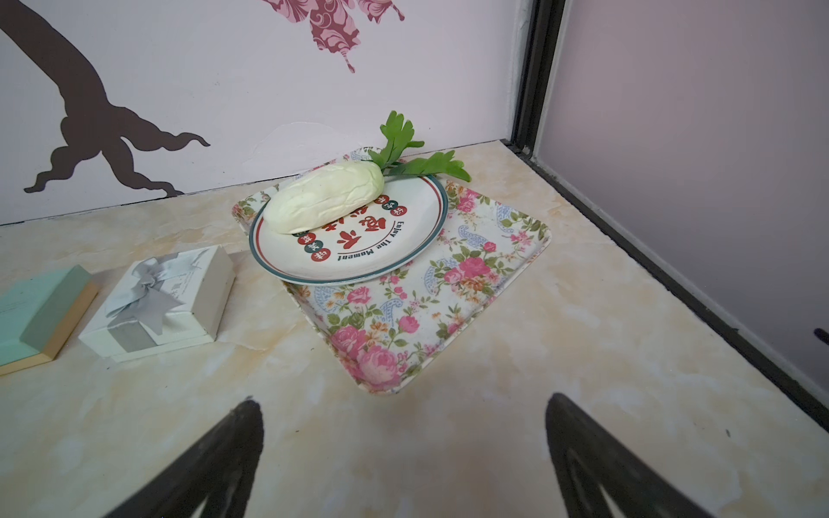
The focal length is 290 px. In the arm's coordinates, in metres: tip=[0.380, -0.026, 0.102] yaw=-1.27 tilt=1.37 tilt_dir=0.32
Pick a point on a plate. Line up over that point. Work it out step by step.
Plate: pixel (399, 240)
Going straight down, the gripper lands at: (421, 503)
Offset right in the image ≈ -0.013 m
Offset up in the image ≈ 0.190 m
Image right, in the arm's axes = (cos(yaw), sin(yaw)) = (cos(-1.27), sin(-1.27)) = (0.296, -0.955)
Image up, in the arm's axes = (-sin(yaw), cos(yaw)) = (0.955, 0.296)
Move = offset right × image right + offset up × image up = -0.013 × (0.296, -0.955) + 0.190 × (0.955, 0.296) = (0.178, 0.069) m
New position = tip + move = (0.380, -0.026) + (0.178, 0.069) = (0.558, 0.043) m
Distance to move = √(0.178² + 0.069²) = 0.191 m
Lined up already (within 0.02 m)? 0.191 ≥ 0.02, so no
